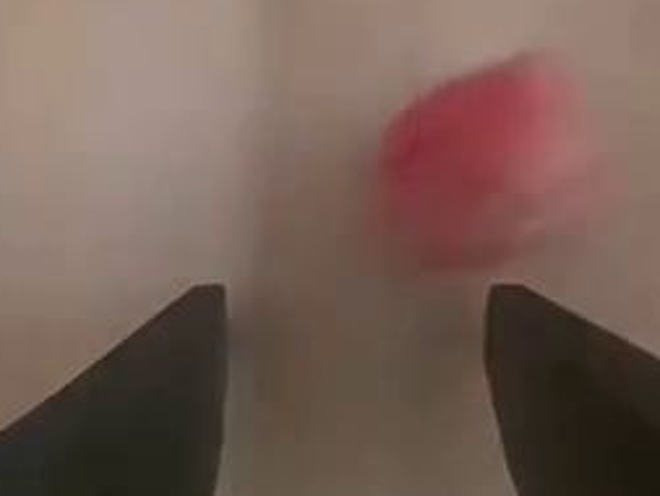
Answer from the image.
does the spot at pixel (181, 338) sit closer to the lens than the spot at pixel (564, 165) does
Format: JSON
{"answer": true}
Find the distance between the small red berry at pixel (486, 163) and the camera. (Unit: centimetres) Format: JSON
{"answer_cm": 12.0}
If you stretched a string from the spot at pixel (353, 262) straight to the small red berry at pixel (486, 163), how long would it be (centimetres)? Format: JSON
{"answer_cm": 2.3}
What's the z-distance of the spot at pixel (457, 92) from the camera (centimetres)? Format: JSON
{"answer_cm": 12.0}
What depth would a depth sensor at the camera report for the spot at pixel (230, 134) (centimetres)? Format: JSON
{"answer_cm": 11.7}
